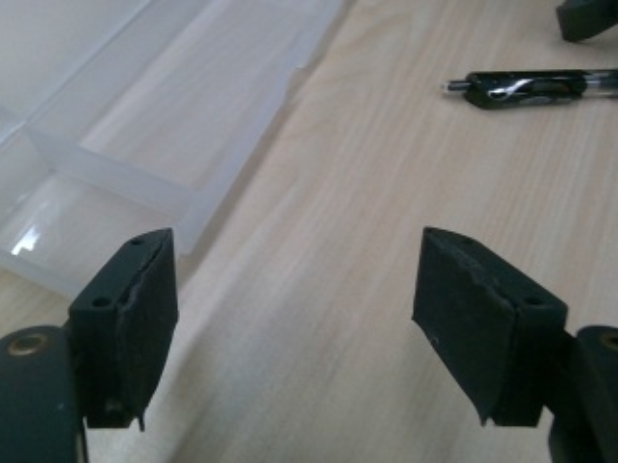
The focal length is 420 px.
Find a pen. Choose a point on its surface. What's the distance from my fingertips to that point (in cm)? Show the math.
Where the fingertips would meet: at (292, 259), depth ~ 11.4 cm
Pen: at (497, 91), depth ~ 17.8 cm
Forward = object depth - fingertip depth = 17.8 - 11.4 = 6.4 cm
Right of the fingertips ~ 9.3 cm
Down from the fingertips ~ -6.7 cm
Distance = sqrt(forward**2 + right**2 + down**2) = sqrt(6.4**2 + 9.3**2 + (-6.7)**2) = 13.1 cm
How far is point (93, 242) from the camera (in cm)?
14.4
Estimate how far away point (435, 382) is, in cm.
12.3
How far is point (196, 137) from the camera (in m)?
0.170
